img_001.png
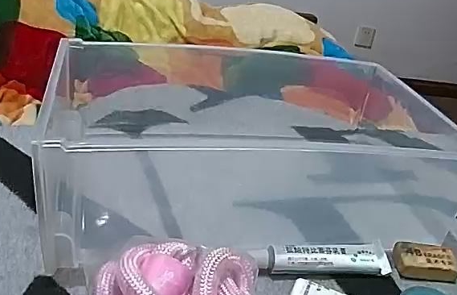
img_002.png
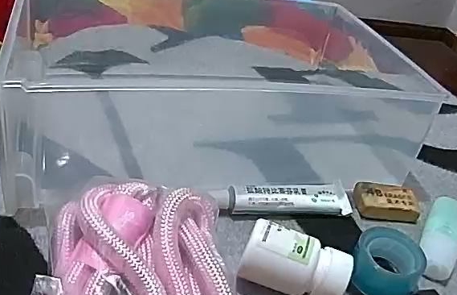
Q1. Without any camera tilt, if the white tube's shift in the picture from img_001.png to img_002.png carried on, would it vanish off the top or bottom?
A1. top

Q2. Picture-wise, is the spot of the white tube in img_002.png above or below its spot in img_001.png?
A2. above

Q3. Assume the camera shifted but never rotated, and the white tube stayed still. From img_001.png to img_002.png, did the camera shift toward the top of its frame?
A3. no

